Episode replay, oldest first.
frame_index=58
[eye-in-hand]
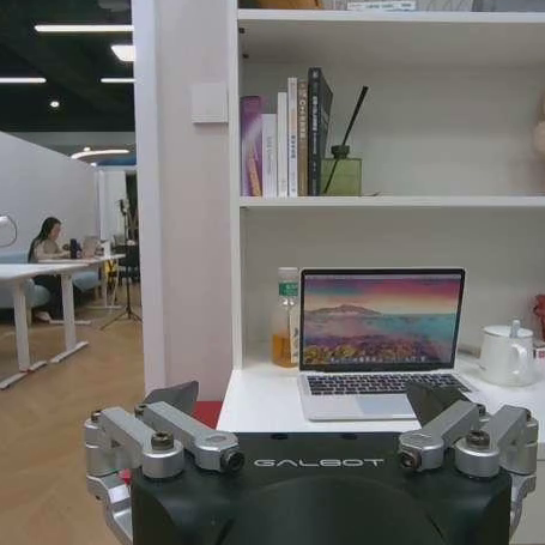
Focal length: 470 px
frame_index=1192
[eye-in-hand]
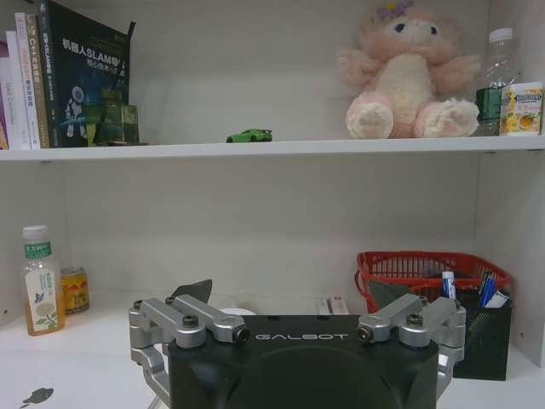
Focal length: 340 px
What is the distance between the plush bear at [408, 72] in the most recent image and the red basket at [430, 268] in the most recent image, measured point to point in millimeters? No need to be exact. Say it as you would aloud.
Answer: four hundred seven millimetres
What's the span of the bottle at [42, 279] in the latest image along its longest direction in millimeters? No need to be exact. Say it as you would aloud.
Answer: two hundred eight millimetres
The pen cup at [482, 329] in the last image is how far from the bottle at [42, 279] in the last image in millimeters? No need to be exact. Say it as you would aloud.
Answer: seven hundred forty-two millimetres
